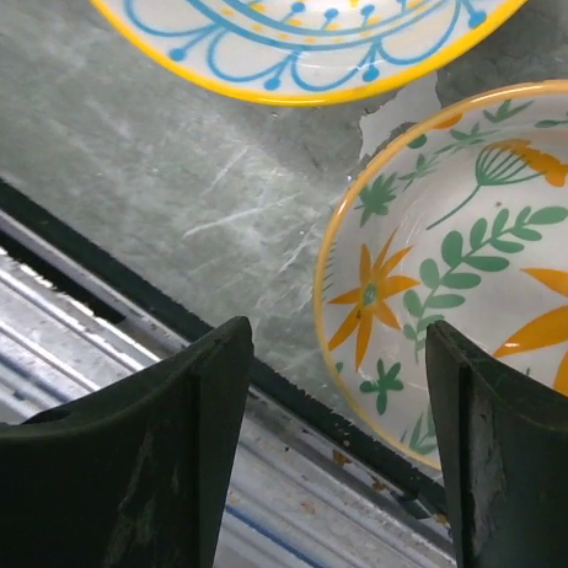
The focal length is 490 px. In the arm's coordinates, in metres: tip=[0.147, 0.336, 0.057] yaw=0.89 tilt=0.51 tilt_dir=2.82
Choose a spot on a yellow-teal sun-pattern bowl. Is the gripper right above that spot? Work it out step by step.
Yellow-teal sun-pattern bowl: at (267, 41)
Spot straight below the gripper: (347, 325)
Error right in the picture ≈ -0.017 m
Error up in the picture ≈ 0.080 m
Picture right, in the arm's axes = (cos(yaw), sin(yaw)) = (cos(0.89), sin(0.89)) = (0.629, 0.777)
Picture up, in the arm's axes = (-sin(yaw), cos(yaw)) = (-0.777, 0.629)
Move = error right * picture right + error up * picture up = -0.017 * (0.629, 0.777) + 0.080 * (-0.777, 0.629) = (-0.073, 0.037) m
Goal = tip + move = (0.147, 0.336) + (-0.073, 0.037) = (0.074, 0.373) m
Length of the move = sqrt((-0.073)^2 + 0.037^2) = 0.082 m
Lined up (within 0.02 m)? 0.082 >= 0.02, so no
